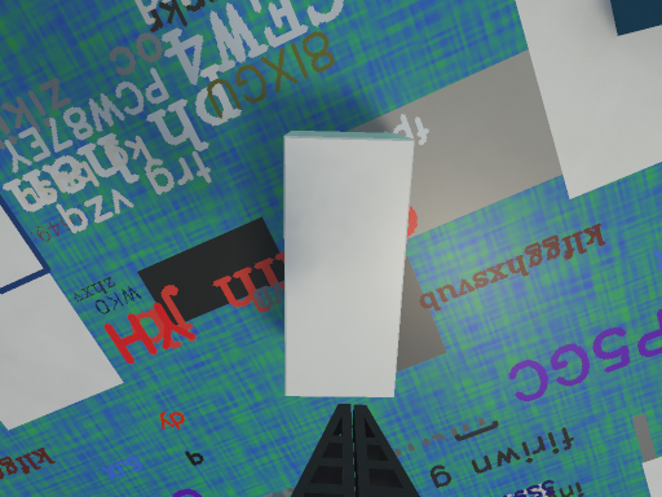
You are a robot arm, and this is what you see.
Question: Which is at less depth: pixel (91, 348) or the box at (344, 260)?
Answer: The box at (344, 260)

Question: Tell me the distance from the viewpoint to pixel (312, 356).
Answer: Approx. 0.210 metres

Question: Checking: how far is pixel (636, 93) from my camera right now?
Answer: Approx. 0.230 metres

